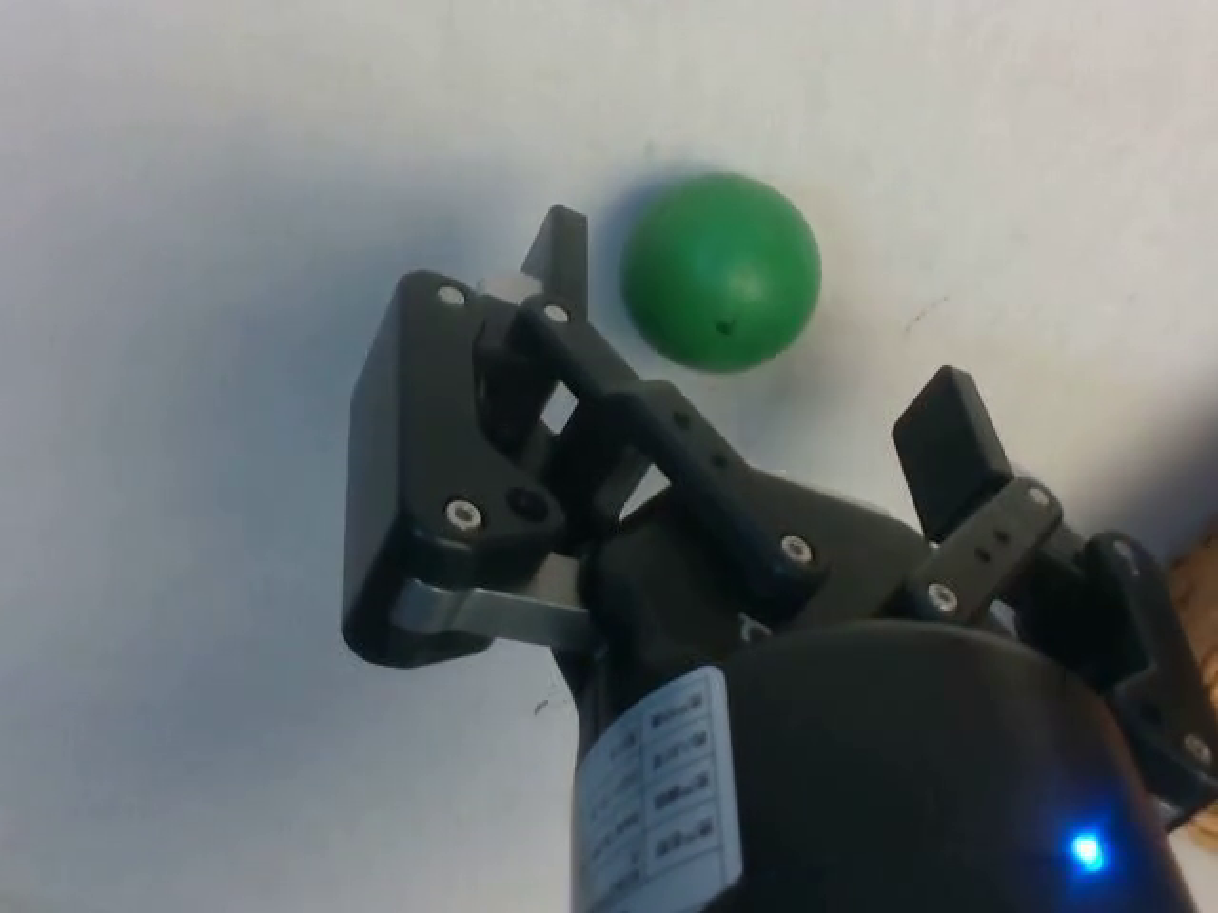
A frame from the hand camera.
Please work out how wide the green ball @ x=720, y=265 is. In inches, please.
1.7 inches
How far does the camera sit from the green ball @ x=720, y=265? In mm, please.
240 millimetres
